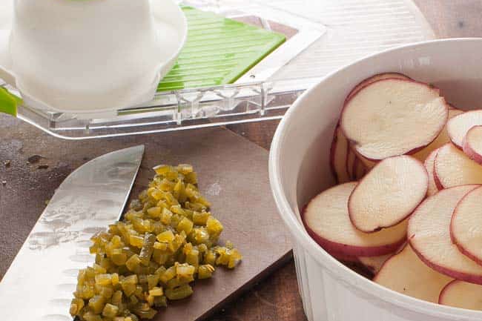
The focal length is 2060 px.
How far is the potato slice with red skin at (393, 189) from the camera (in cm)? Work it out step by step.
Opposite edges: (420, 162), (355, 228)
True size ≈ 5.9 cm
Apparent size = √((420 − 355)² + (228 − 162)²) = 93 px
Distance = focal length × true size / apparent size = 2060 × 5.9 / 93 = 130.7 cm
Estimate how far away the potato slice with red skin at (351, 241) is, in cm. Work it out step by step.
Opposite edges: (316, 195), (391, 253)
True size ≈ 6.1 cm
Apparent size = √((391 − 316)² + (253 − 195)²) = 95 px
Distance = focal length × true size / apparent size = 2060 × 6.1 / 95 = 132.3 cm
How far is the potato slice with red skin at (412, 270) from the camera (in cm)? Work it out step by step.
Opposite edges: (387, 260), (438, 302)
True size ≈ 4.2 cm
Apparent size = √((438 − 387)² + (302 − 260)²) = 66 px
Distance = focal length × true size / apparent size = 2060 × 4.2 / 66 = 131.1 cm
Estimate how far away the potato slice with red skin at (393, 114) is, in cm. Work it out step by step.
Opposite edges: (340, 118), (447, 118)
True size ≈ 7.1 cm
Apparent size = 447 − 340 = 107 px
Distance = focal length × true size / apparent size = 2060 × 7.1 / 107 = 136.7 cm
